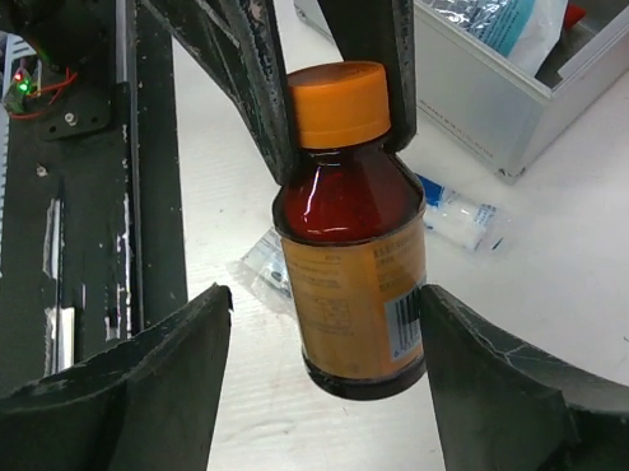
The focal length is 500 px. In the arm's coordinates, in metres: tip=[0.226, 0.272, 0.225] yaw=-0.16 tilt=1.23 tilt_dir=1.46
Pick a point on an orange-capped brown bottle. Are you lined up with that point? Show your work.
Orange-capped brown bottle: at (349, 210)
Where the gripper would land if lowered vertically: (325, 294)
Gap right in the image ≈ 0.010 m
Gap up in the image ≈ 0.016 m
Image right, in the arm's axes = (cos(yaw), sin(yaw)) = (cos(-0.16), sin(-0.16)) = (0.987, -0.159)
Image up, in the arm's axes = (-sin(yaw), cos(yaw)) = (0.159, 0.987)
Move = gap right × image right + gap up × image up = 0.010 × (0.987, -0.159) + 0.016 × (0.159, 0.987) = (0.012, 0.014) m
New position = tip + move = (0.226, 0.272) + (0.012, 0.014) = (0.238, 0.286) m
Length of the move = √(0.012² + 0.014²) = 0.018 m
Lined up (within 0.02 m)? 0.018 < 0.02, so yes
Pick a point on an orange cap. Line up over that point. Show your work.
Orange cap: at (340, 97)
Where the gripper would land if lowered vertically: (325, 294)
Gap right in the image ≈ 0.009 m
Gap up in the image ≈ 0.037 m
Image right, in the arm's axes = (cos(yaw), sin(yaw)) = (cos(-0.16), sin(-0.16)) = (0.987, -0.159)
Image up, in the arm's axes = (-sin(yaw), cos(yaw)) = (0.159, 0.987)
Move = gap right × image right + gap up × image up = 0.009 × (0.987, -0.159) + 0.037 × (0.159, 0.987) = (0.015, 0.035) m
New position = tip + move = (0.226, 0.272) + (0.015, 0.035) = (0.241, 0.307) m
Length of the move = √(0.015² + 0.035²) = 0.038 m
Lined up before the move (within 0.02 m)? 0.038 ≥ 0.02, so no
